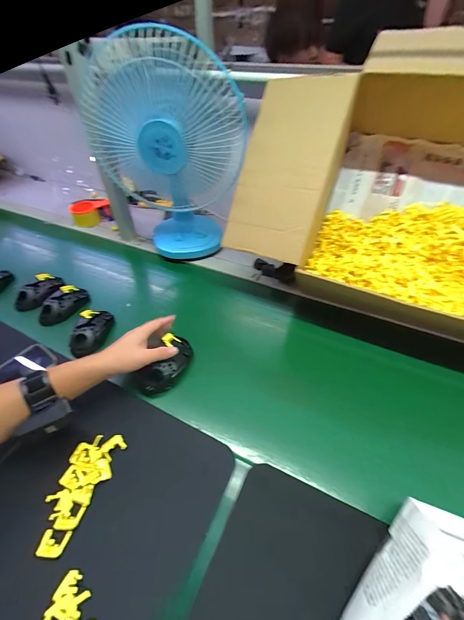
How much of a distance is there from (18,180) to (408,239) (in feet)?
4.880

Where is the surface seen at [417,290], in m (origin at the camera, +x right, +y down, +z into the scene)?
(0.359, -0.038, 0.532)

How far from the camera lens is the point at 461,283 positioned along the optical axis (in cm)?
58.7

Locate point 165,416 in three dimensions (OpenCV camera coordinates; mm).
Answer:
(-107, 170, 442)

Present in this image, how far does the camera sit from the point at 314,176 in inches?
19.76

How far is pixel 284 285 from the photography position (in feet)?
2.264

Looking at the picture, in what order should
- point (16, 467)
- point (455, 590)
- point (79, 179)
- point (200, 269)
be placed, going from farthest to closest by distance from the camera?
1. point (79, 179)
2. point (200, 269)
3. point (16, 467)
4. point (455, 590)

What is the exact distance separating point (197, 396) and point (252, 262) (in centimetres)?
38.6

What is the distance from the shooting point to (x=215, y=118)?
542 millimetres

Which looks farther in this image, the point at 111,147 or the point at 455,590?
the point at 111,147

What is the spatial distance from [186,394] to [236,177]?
18.33 inches

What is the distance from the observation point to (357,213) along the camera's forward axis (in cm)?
65.5

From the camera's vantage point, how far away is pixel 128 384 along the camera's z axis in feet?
1.578

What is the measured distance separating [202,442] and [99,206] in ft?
2.563

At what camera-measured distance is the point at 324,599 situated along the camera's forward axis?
0.319 metres

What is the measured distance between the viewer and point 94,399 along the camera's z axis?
1.533 ft

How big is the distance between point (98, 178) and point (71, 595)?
1077mm

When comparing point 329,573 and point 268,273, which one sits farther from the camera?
point 268,273

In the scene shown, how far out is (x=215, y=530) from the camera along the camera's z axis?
1.171 feet

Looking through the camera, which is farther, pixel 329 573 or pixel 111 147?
pixel 111 147

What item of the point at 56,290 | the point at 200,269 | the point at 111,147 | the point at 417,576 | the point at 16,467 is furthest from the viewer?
the point at 200,269

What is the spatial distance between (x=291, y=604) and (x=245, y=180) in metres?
0.660

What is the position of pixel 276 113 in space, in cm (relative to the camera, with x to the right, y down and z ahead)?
(10.6, -46.6, 65.3)
